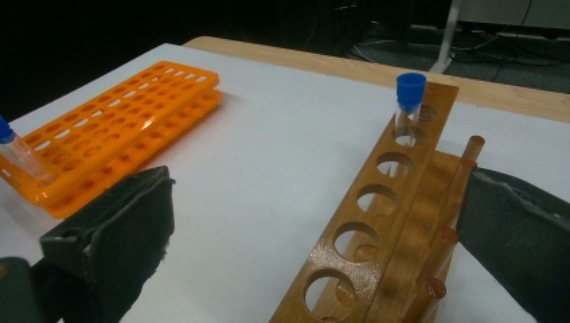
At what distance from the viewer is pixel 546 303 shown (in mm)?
62

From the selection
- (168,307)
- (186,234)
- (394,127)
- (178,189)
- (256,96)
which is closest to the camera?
(394,127)

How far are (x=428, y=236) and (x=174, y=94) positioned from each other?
0.316 m

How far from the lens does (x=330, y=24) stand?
61.90 inches

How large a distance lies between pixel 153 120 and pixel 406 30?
157.2 centimetres

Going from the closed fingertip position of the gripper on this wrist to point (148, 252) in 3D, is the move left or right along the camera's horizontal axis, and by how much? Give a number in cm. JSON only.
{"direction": "left", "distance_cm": 4.2}

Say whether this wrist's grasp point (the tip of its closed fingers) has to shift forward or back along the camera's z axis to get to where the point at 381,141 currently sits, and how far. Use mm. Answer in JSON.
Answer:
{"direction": "forward", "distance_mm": 81}

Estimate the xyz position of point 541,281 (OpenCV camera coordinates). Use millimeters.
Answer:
(56, 26, 63)

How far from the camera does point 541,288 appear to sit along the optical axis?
2.48 inches

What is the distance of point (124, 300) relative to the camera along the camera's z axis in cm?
6.3

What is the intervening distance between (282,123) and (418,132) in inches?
7.73

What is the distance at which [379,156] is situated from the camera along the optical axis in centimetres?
18.5

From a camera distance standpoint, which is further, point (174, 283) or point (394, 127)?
point (174, 283)

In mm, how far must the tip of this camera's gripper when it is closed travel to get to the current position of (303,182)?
180

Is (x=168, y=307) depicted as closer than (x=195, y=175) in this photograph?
Yes

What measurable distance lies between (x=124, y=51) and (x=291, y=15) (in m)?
0.795

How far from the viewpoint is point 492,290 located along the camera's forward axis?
0.198m

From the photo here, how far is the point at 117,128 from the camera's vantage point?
1.053 ft

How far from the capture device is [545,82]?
1365 millimetres

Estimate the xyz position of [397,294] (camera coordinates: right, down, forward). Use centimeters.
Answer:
(7.4, 8.6, 18.9)

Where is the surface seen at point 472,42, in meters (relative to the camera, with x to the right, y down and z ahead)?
(1.099, -0.698, 1.685)

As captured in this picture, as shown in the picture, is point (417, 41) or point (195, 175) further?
point (417, 41)

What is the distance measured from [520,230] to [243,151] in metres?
0.290

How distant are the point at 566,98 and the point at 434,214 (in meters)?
0.291

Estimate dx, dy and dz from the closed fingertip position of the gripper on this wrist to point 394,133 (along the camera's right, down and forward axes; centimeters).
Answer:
(6.6, -2.7, 8.4)

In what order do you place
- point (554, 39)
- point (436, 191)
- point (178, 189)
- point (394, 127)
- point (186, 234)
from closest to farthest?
point (394, 127)
point (436, 191)
point (186, 234)
point (178, 189)
point (554, 39)

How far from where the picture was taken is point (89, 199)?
0.291 metres
